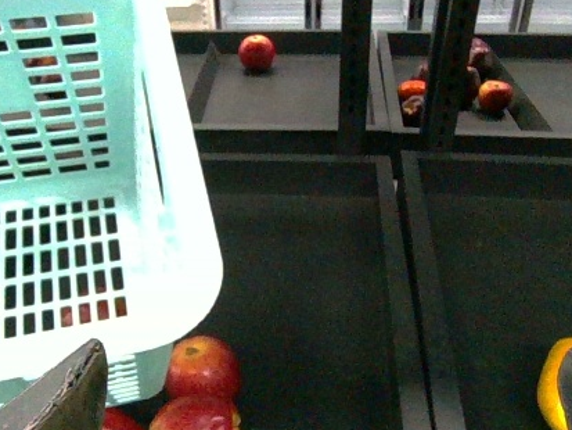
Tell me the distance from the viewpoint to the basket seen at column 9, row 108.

approx. 41.0 cm

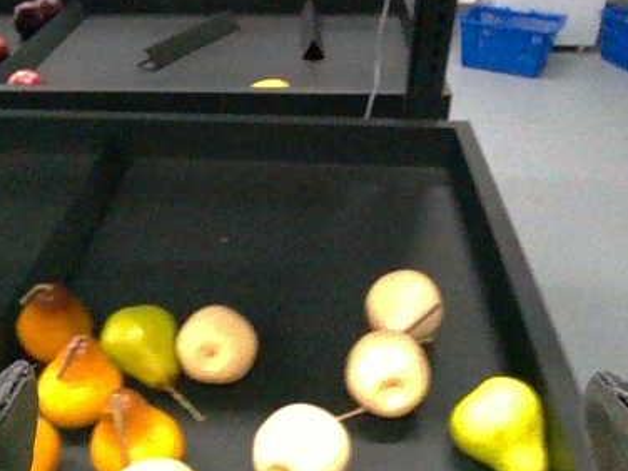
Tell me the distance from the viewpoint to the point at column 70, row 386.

approx. 59.0 cm

